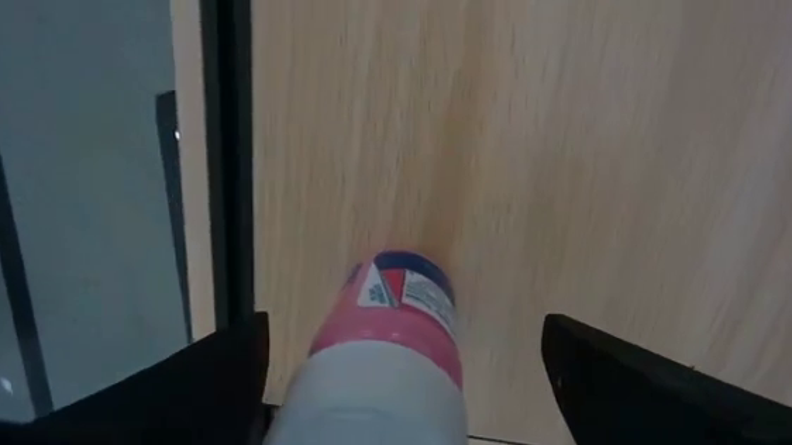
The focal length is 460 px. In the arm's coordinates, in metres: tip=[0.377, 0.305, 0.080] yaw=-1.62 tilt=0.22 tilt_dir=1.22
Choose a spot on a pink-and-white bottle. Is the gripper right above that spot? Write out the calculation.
Pink-and-white bottle: pixel (379, 369)
Where the gripper would land: (417, 337)
Error right in the image: about -0.002 m
Error up in the image: about 0.009 m, ignoring height (the point only appears below the landing spot because of the viewpoint)
Image right, in the arm's axes = (cos(yaw), sin(yaw)) = (cos(-1.62), sin(-1.62)) = (-0.049, -0.999)
Image up, in the arm's axes = (-sin(yaw), cos(yaw)) = (0.999, -0.049)
Move = error right * image right + error up * image up = -0.002 * (-0.049, -0.999) + 0.009 * (0.999, -0.049) = (0.009, 0.002) m
Target = tip + move = (0.377, 0.305) + (0.009, 0.002) = (0.386, 0.307) m
Length of the move = sqrt(0.009^2 + 0.002^2) = 0.009 m
Lined up (within 0.02 m)? 0.009 < 0.02, so yes
